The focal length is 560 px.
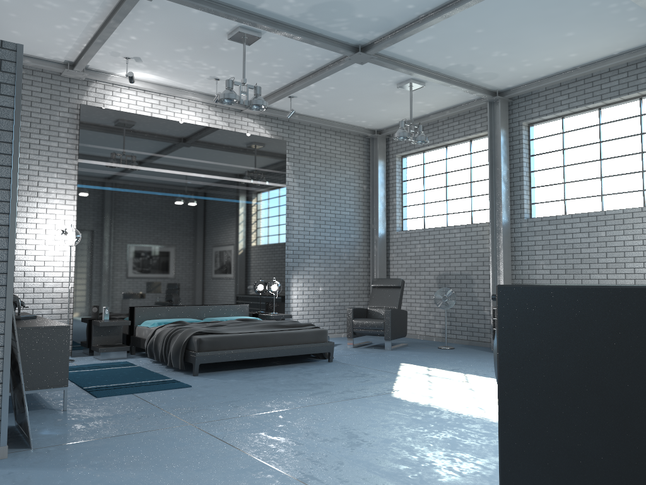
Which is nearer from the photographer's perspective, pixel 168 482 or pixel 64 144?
pixel 168 482

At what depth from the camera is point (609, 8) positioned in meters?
6.05

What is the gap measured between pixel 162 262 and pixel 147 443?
503cm

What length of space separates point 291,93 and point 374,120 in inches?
90.4

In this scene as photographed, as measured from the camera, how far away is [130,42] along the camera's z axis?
698cm

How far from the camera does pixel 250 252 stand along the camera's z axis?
9264mm

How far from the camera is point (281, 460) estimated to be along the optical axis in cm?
328

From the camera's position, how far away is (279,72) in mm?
7947

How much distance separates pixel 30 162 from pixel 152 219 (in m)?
1.77

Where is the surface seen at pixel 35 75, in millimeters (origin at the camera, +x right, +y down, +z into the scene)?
(-3912, -2272, 7617)

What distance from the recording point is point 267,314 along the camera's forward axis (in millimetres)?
9192

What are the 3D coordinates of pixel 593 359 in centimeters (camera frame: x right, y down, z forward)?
(26, 11, 54)

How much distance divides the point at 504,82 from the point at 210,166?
4678 mm

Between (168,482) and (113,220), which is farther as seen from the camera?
(113,220)

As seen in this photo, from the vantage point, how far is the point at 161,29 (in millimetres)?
6619

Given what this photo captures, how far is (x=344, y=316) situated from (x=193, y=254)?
3284 millimetres

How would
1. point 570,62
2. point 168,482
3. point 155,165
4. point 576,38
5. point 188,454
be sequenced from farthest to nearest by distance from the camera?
point 155,165
point 570,62
point 576,38
point 188,454
point 168,482

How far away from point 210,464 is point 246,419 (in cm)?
106

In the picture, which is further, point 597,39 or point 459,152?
point 459,152

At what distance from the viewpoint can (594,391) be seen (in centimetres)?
54

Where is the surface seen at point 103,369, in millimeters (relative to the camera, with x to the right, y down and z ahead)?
(-2548, 1477, 6501)

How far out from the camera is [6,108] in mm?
3397

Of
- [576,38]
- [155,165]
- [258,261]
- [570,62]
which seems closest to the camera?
[576,38]
